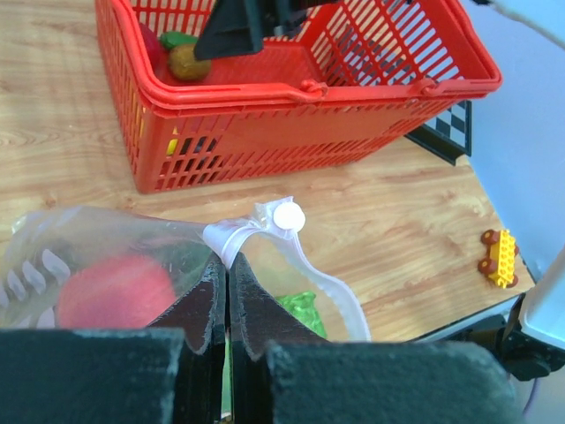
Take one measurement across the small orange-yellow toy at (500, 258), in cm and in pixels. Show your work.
True span ≈ 5.2 cm
Endpoints: (483, 258), (515, 259)
Span in pixels = √((515 − 483)² + (259 − 258)²) = 32 px
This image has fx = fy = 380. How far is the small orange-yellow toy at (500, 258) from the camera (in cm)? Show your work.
Depth = focal length × true span / span in pixels = 380 × 5.2 / 32 = 61.8 cm
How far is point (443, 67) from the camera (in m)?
0.515
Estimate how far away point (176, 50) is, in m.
0.550
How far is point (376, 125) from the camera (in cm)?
47.4
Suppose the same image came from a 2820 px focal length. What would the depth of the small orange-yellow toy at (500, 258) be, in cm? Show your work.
Depth = focal length × true span / span in pixels = 2820 × 5.2 / 32 = 458.2 cm
